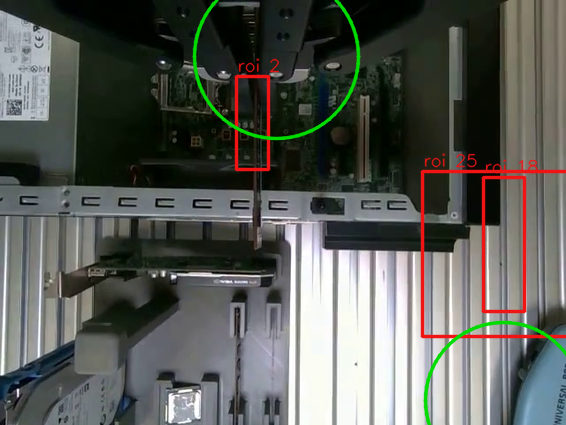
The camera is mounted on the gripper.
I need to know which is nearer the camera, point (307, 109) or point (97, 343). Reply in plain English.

Point (97, 343) is in front.

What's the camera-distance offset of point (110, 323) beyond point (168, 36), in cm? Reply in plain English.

by 14.9 centimetres

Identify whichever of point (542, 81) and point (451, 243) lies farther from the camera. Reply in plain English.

I think point (542, 81).

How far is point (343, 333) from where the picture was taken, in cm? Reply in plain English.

Around 36.9 centimetres.

